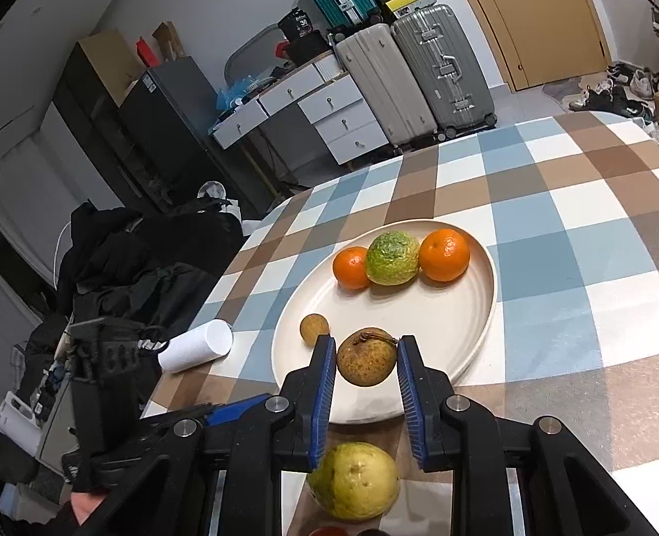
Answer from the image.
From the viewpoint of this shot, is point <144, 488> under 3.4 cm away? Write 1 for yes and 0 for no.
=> 0
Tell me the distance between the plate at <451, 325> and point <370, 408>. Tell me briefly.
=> Looks like 8.8 cm.
